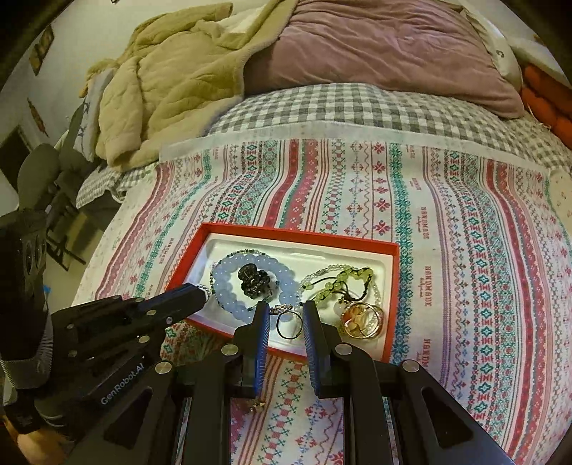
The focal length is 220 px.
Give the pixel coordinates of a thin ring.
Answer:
[290,324]

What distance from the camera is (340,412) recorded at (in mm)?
137

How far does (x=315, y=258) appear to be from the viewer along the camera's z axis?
0.582 ft

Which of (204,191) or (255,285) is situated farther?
(204,191)

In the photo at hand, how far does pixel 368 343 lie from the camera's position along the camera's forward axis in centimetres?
13.0

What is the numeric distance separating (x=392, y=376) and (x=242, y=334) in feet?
0.206

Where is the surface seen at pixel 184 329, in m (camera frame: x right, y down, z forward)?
(-0.106, 0.080, 0.202)

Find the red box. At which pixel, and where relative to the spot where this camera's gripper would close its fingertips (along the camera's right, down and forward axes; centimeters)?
[390, 297], offset (7.1, -0.5, 1.1)

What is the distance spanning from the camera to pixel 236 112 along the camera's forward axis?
15.25 inches

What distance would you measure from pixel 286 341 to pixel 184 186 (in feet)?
1.132

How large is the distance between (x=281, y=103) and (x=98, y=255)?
1.750 feet

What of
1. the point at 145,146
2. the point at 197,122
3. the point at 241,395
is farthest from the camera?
the point at 145,146

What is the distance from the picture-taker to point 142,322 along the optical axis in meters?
0.106

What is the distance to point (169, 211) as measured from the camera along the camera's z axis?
0.322 metres

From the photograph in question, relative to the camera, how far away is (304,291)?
165 millimetres

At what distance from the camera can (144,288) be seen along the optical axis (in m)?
0.246

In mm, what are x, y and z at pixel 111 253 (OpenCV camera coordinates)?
(-345, 3, 332)

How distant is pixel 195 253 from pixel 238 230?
4.8 cm

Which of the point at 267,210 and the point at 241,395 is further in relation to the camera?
the point at 267,210
